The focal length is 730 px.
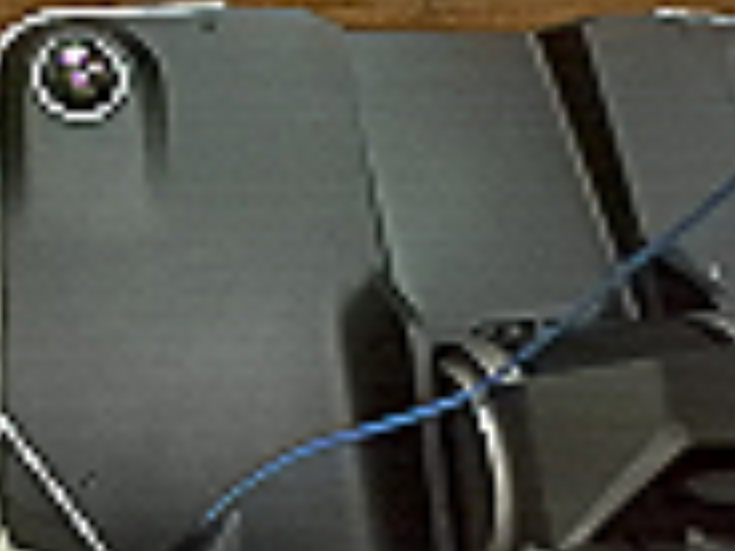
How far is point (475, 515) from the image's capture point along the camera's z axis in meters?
0.35

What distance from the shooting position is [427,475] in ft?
1.27

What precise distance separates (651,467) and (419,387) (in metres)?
0.12

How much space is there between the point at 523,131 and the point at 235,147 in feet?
0.75

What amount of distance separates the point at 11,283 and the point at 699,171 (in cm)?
47.4

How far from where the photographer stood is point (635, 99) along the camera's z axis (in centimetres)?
54.5

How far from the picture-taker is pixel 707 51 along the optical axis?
0.58 m

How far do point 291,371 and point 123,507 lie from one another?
0.11 meters

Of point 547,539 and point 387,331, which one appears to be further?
point 387,331

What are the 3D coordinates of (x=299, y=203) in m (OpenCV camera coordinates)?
(-0.042, -0.045, 0.444)

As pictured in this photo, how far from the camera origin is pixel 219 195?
43.4 cm

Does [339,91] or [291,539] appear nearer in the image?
[291,539]

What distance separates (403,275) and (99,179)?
199 mm

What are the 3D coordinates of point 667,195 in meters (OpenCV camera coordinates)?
(0.215, -0.058, 0.529)

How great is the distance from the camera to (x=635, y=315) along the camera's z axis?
51.6cm

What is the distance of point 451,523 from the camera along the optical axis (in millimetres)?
373

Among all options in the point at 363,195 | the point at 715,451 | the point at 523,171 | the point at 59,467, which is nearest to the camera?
the point at 715,451

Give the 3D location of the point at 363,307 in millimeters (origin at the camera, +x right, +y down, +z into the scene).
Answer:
(-3, 19, 433)

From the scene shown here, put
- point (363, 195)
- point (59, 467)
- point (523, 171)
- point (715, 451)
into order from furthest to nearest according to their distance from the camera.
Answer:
point (523, 171) → point (363, 195) → point (59, 467) → point (715, 451)

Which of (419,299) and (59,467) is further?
(419,299)

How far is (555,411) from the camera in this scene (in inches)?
12.72

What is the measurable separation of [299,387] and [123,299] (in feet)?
0.37

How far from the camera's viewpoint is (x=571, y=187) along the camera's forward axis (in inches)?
21.49
